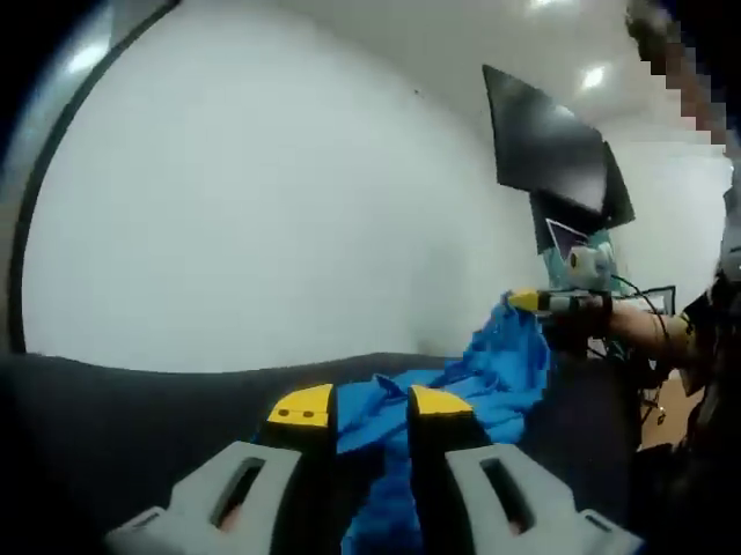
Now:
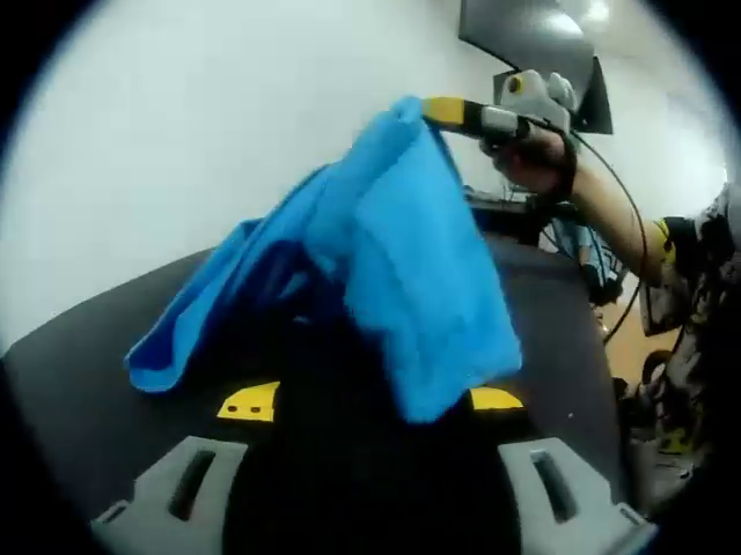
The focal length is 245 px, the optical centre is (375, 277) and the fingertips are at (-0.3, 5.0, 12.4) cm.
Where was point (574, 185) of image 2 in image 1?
[610, 323]
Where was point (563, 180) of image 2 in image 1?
[602, 322]
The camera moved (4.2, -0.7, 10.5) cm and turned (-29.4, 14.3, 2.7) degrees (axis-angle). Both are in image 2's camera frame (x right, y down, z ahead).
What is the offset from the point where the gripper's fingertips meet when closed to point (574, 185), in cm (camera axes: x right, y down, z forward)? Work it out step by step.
Match in image 1: (610, 323)
Lens distortion: too large to triangulate
Depth: about 18.1 cm
Right of the camera: about 21.2 cm
Down from the camera: about -9.8 cm
From the fingertips = (right, down, depth) - fingertips = (21.2, -9.8, 18.1) - (-0.3, 5.0, 12.4) = (21.5, -14.8, 5.7) cm
Would the fingertips close on that exact spot? no
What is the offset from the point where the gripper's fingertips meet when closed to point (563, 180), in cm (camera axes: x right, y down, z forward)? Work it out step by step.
Match in image 1: (602, 322)
Lens distortion: too large to triangulate
Depth: about 18.4 cm
Right of the camera: about 19.6 cm
Down from the camera: about -10.1 cm
From the fingertips = (right, down, depth) - fingertips = (19.6, -10.1, 18.4) - (-0.3, 5.0, 12.4) = (19.9, -15.1, 6.0) cm
Would the fingertips close on that exact spot? no
